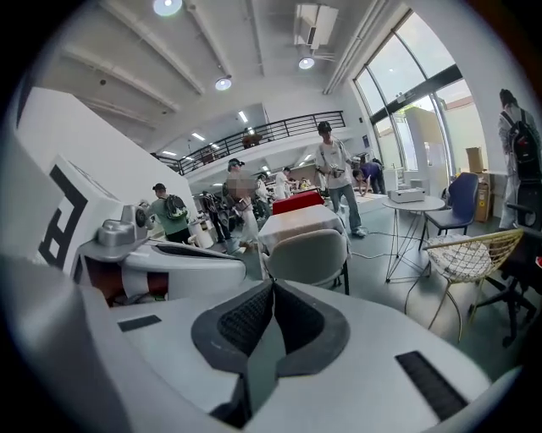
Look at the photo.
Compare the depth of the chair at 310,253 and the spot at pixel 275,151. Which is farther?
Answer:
The spot at pixel 275,151.
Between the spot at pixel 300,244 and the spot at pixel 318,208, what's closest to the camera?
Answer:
The spot at pixel 300,244 is closest.
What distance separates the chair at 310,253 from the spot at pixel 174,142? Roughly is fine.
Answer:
Just about 6.5 m.
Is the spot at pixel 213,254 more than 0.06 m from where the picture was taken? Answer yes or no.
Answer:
Yes.
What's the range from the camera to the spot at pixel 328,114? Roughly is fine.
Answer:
It's 4.3 m away.
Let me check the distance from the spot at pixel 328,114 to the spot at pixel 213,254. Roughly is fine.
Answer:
~6.5 m
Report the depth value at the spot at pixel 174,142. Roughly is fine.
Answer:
Approximately 4.1 m.
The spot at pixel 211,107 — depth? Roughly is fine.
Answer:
I'd estimate 3.9 m.
